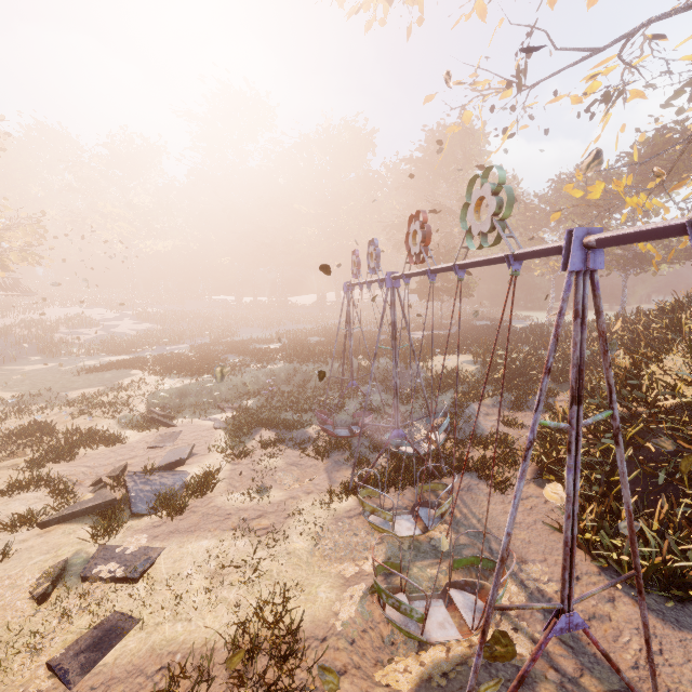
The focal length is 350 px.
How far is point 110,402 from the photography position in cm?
1792

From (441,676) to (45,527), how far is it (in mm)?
10052

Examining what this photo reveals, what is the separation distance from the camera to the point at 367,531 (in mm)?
8578

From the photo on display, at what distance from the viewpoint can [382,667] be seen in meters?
5.85

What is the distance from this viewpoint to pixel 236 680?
5.27m

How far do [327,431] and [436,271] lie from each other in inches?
350

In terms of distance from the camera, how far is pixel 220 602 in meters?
6.55

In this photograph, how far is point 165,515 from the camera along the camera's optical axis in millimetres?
9438

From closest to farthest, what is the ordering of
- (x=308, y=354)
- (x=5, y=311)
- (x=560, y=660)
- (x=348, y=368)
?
(x=560, y=660) < (x=348, y=368) < (x=308, y=354) < (x=5, y=311)

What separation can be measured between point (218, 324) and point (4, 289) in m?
22.6

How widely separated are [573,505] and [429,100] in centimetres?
1754

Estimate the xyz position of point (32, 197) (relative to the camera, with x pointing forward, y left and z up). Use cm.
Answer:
(7288, 6593, 3131)

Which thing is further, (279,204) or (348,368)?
(279,204)

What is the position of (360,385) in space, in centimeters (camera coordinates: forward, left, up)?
(2170, -92, -248)

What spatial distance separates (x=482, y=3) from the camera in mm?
16359

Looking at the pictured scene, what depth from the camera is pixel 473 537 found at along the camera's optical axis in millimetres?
8266

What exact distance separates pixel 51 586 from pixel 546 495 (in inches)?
372

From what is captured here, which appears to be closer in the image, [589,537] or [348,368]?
[589,537]

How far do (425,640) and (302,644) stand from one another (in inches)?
80.5

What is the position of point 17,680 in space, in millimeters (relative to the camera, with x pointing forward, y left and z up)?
(5414, 5135, -5236)

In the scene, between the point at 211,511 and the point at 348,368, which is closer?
the point at 211,511

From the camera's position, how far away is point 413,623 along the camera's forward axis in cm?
567

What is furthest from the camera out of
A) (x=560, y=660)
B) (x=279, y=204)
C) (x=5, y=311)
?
(x=279, y=204)
